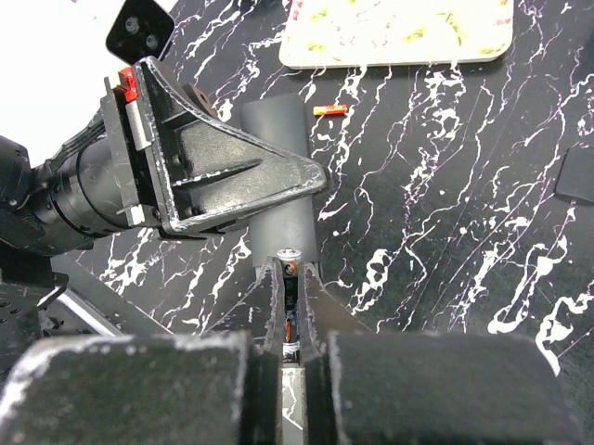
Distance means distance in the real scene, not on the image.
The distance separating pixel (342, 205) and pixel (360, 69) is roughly 20 cm.
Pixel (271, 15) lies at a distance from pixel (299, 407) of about 56 cm.
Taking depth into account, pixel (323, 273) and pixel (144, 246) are 25 cm apart.
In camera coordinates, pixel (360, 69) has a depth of 49 cm.
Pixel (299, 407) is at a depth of 37 cm.
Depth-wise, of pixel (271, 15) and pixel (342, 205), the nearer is pixel (342, 205).
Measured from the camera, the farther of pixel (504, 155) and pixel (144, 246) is pixel (144, 246).
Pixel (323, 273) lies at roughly 41 cm from the camera.
